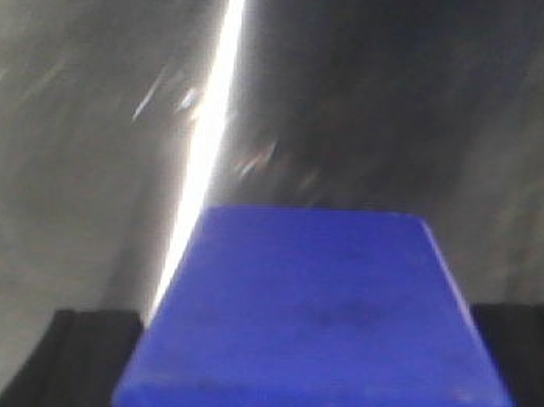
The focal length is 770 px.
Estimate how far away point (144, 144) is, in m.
0.25
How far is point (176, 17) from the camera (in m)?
0.27
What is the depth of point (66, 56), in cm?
26.3
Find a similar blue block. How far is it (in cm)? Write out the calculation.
Position in the image: (310, 395)
Opposite edges: (122, 378), (498, 378)
Apparent size = 498 - 122 = 376 px
Real size ≈ 3.9 cm
Depth = focal length * real size / apparent size = 770 * 3.9 / 376 = 8.0 cm
